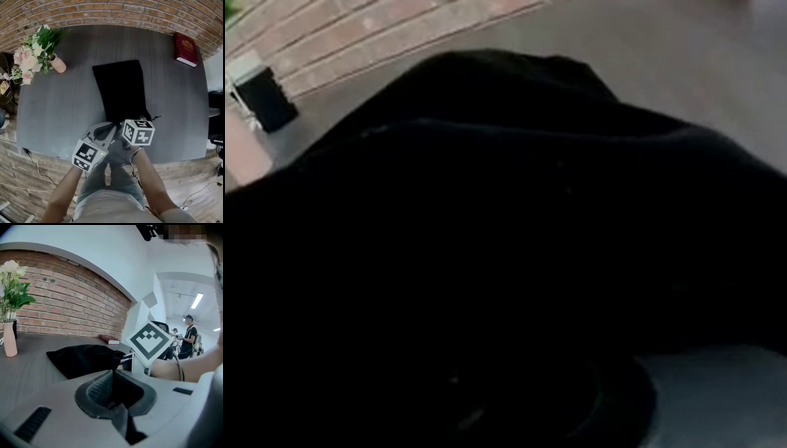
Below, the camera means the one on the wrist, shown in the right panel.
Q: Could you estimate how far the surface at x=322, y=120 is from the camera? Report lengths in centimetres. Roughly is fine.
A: 41 centimetres
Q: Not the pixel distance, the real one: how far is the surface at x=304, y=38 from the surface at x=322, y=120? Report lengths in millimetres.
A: 280 millimetres
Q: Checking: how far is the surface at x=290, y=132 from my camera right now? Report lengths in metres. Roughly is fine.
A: 0.42 metres
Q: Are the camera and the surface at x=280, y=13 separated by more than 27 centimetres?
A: Yes
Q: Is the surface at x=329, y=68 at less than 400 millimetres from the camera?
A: No
